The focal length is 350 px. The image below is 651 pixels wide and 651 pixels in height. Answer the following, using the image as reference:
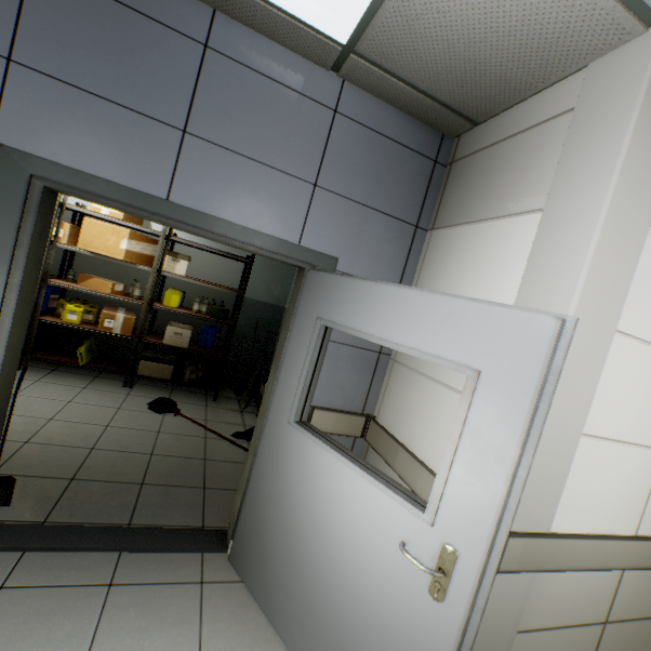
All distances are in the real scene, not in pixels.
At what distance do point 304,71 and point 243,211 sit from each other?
3.10 feet

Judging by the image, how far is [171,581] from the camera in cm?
212

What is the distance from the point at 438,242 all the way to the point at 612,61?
119cm

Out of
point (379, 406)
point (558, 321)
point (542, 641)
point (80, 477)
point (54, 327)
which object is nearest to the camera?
point (558, 321)

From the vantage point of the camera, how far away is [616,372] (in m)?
1.59

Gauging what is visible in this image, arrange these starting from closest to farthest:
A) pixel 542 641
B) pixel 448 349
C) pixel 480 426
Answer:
pixel 480 426
pixel 448 349
pixel 542 641

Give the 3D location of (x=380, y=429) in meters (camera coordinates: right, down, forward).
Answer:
(0.39, 0.74, 2.44)

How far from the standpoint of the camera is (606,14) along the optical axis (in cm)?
136

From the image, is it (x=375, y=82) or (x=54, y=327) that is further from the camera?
(x=54, y=327)

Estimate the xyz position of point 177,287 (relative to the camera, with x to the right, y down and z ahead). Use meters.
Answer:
(-2.34, -0.61, 5.56)

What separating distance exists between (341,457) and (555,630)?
1.39 meters

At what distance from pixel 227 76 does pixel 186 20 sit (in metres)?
0.32

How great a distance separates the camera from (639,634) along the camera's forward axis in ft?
6.57

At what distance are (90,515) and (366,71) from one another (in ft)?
11.3

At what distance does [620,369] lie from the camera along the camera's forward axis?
1.60m

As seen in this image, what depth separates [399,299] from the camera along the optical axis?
5.61 feet

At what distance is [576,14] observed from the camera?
140cm

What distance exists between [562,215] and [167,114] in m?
2.12

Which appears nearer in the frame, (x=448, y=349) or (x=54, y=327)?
(x=448, y=349)

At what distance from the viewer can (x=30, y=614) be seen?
1741mm

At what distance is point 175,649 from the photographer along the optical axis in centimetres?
176

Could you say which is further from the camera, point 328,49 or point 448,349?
point 328,49

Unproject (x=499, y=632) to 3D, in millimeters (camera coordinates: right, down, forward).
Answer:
(785, 1382, 1550)
